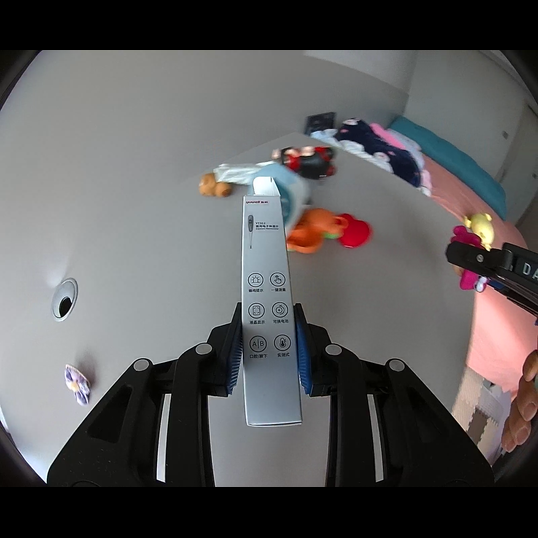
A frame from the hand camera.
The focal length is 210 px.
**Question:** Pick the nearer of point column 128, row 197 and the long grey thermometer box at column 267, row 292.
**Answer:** The closer one is the long grey thermometer box at column 267, row 292.

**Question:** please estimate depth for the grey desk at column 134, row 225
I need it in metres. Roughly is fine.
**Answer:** The depth is 0.25 m.

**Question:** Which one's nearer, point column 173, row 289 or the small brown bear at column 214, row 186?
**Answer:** I'd say point column 173, row 289.

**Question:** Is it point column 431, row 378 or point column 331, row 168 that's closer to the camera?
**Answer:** Going with point column 431, row 378.

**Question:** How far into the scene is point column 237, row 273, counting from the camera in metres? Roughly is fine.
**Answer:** Somewhere near 0.22 m.

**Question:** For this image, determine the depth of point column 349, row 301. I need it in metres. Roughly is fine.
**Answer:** 0.20 m.

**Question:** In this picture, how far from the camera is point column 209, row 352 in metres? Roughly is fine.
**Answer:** 0.07 m.

